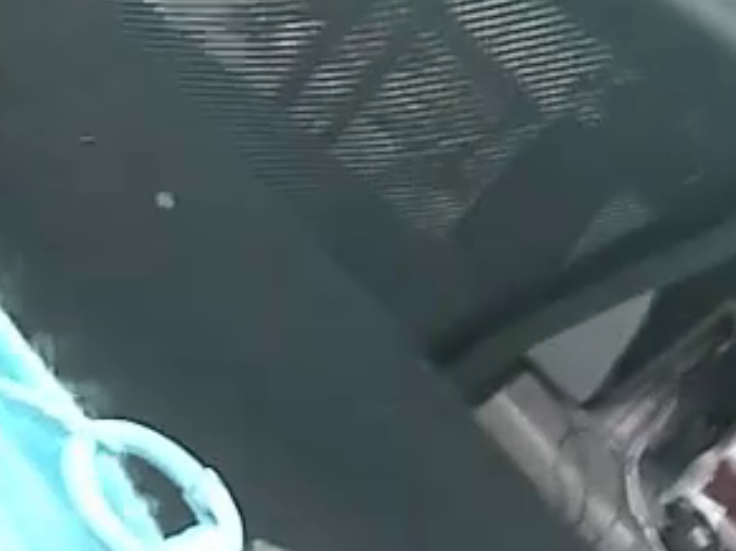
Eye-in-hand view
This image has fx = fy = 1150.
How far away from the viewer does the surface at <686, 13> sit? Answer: roughly 41.8 centimeters
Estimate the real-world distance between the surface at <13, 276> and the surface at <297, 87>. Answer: roughly 18.5 centimeters
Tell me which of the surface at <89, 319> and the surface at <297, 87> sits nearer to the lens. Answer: the surface at <89, 319>
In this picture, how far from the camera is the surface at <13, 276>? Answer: roughly 42.5 centimeters
